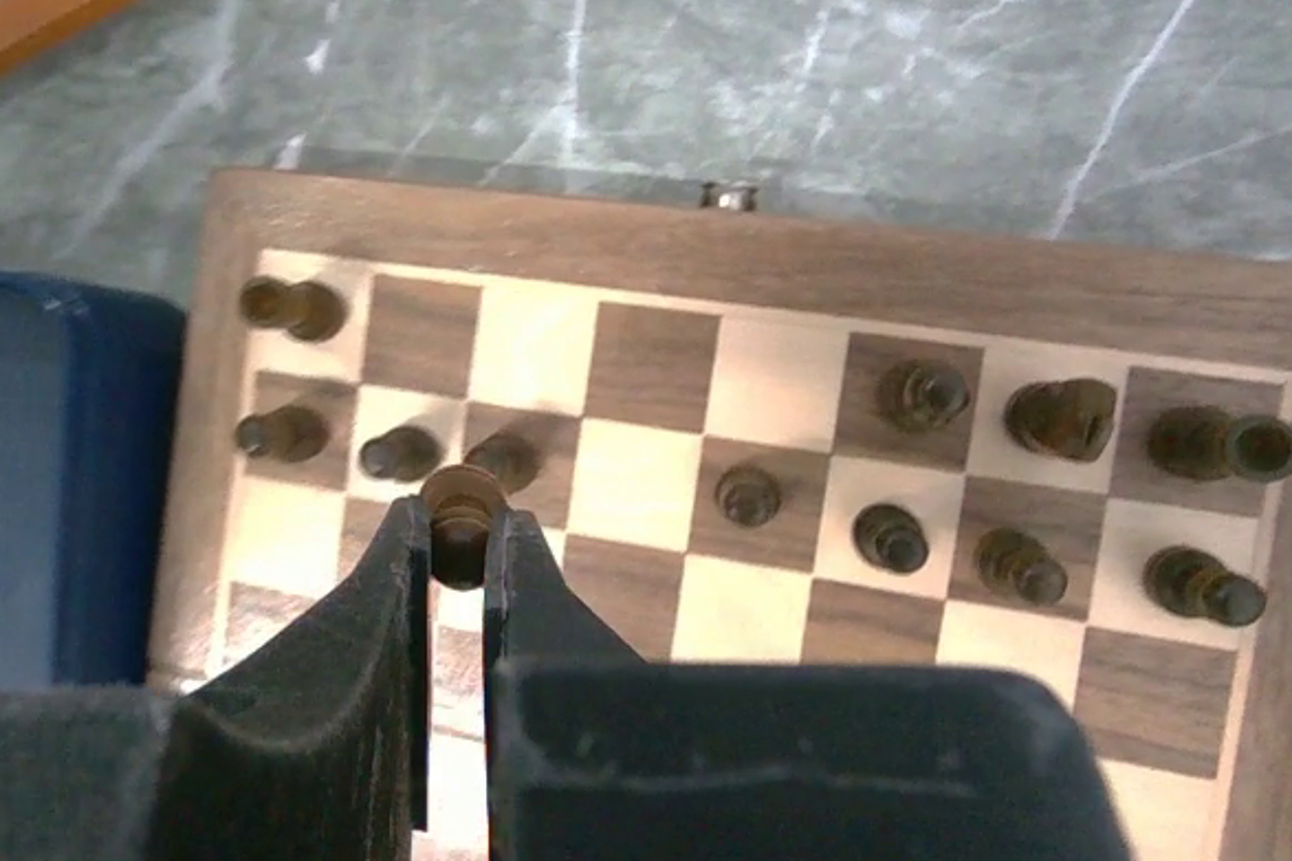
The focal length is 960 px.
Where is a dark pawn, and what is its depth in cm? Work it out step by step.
Pixel: (1198, 589)
Opposite edges: (1148, 566), (1262, 611)
Apparent size = sqrt((1262 - 1148)^2 + (611 - 566)^2) = 123 px
Actual size ≈ 2.4 cm
Distance from the camera = focal length * actual size / apparent size = 960 * 2.4 / 123 = 18.7 cm
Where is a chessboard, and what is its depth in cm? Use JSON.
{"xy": [672, 342], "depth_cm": 23.9}
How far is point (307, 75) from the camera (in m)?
0.288
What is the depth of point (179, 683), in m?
0.272
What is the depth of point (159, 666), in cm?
27.4
